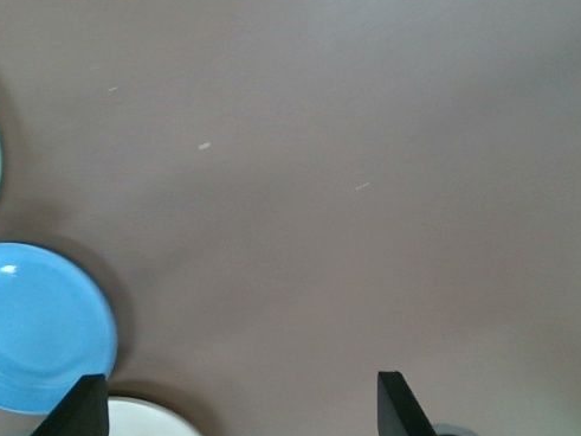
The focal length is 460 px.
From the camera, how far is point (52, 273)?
1.491ft

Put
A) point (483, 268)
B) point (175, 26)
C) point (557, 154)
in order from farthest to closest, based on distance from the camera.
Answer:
1. point (483, 268)
2. point (557, 154)
3. point (175, 26)

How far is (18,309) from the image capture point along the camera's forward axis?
1.535 ft

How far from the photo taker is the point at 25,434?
1.722 feet

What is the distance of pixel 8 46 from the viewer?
0.415 meters

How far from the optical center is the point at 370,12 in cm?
41.1

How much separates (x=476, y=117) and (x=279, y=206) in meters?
0.205

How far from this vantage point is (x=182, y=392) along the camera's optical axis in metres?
0.518

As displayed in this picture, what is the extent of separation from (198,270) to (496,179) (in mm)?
313

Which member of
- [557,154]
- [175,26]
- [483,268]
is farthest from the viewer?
[483,268]

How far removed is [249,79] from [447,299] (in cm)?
30.2

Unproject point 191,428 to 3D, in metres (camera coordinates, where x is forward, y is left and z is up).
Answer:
(0.498, 0.109, -0.230)

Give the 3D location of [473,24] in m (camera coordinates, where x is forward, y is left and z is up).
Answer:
(0.414, -0.165, 0.174)

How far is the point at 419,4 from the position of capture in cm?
40.9

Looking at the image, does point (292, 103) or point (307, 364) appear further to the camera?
point (307, 364)

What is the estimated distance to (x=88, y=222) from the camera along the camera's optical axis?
0.462 metres

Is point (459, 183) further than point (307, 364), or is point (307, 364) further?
point (307, 364)

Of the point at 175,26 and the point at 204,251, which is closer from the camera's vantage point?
the point at 175,26

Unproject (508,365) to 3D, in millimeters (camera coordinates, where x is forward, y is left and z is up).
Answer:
(510, -238, -161)

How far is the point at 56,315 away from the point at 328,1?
41.2cm

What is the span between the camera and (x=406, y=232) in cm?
46.7

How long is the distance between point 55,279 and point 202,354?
0.175 meters

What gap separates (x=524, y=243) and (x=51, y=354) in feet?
1.678
